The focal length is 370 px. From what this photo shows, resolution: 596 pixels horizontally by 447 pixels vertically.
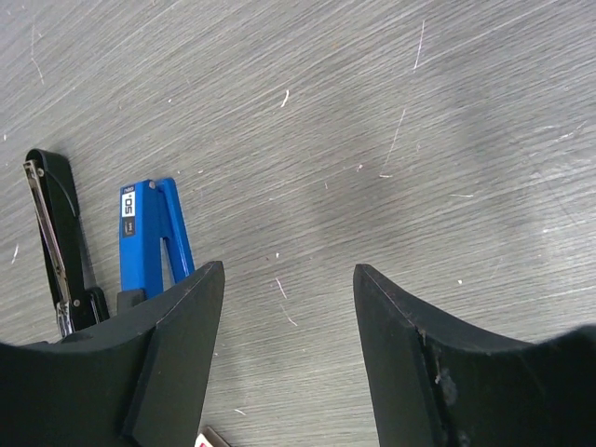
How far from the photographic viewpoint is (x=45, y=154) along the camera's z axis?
0.325 metres

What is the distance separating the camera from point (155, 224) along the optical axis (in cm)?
27.6

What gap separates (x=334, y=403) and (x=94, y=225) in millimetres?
263

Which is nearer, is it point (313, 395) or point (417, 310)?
point (417, 310)

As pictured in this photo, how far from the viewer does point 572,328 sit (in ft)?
0.677

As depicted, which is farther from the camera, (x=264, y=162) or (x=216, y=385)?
(x=216, y=385)

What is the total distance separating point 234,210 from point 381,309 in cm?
19.5

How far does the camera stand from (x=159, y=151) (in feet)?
0.997

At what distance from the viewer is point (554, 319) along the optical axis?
20.9cm

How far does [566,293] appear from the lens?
0.675 ft

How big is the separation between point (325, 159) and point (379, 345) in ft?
0.545

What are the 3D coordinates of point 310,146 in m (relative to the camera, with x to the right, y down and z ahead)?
(0.012, -0.056, 0.255)

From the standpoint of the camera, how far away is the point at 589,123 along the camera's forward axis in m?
0.195

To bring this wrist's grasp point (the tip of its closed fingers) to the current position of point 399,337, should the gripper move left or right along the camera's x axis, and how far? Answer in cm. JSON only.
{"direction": "right", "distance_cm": 2.8}

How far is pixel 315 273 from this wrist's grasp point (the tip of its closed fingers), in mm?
115

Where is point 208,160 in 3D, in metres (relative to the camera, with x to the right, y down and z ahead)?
(-0.067, -0.053, 0.287)

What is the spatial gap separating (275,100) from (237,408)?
0.802 feet

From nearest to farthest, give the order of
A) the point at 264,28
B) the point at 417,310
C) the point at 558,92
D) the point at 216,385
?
1. the point at 417,310
2. the point at 558,92
3. the point at 264,28
4. the point at 216,385

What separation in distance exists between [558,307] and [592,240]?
42 mm

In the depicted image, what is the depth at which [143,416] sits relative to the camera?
7.2 centimetres

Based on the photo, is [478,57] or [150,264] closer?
[478,57]

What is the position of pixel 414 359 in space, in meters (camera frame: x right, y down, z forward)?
(0.026, 0.028, 0.076)

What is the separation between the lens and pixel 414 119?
228 mm

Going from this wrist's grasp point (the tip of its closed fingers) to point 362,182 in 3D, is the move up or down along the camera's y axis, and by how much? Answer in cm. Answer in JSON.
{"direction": "up", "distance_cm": 4.8}

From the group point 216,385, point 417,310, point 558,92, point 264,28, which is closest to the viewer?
point 417,310

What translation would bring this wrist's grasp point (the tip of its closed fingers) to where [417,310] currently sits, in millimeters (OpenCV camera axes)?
(34, 3, -57)

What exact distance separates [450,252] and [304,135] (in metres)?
0.123
